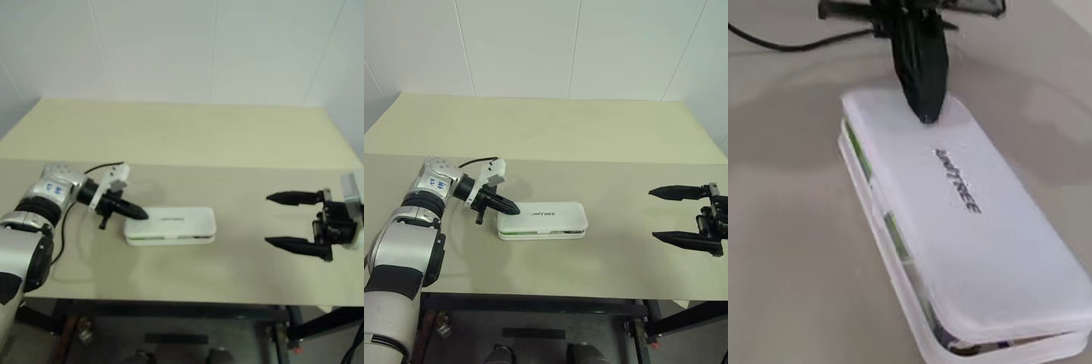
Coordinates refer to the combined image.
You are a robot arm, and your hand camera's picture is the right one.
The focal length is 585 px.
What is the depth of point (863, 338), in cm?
28.9
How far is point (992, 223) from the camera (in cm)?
31.9
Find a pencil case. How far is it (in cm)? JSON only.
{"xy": [991, 249], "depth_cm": 30.1}
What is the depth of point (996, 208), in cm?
32.9
